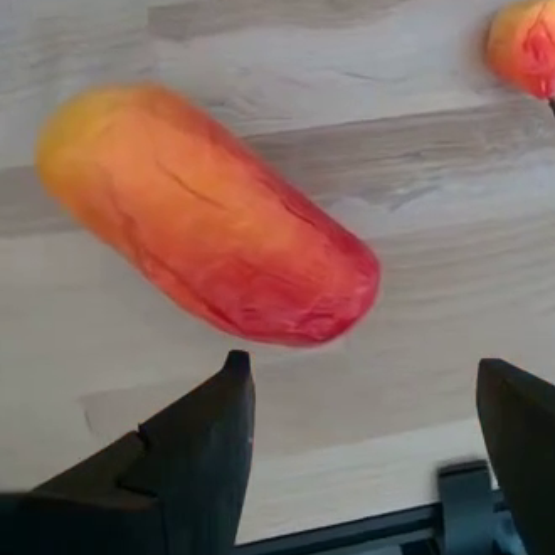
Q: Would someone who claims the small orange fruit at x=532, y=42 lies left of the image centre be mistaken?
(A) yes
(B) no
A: (A)
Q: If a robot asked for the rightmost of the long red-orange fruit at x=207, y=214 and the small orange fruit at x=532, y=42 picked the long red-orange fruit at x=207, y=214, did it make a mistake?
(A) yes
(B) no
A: (A)
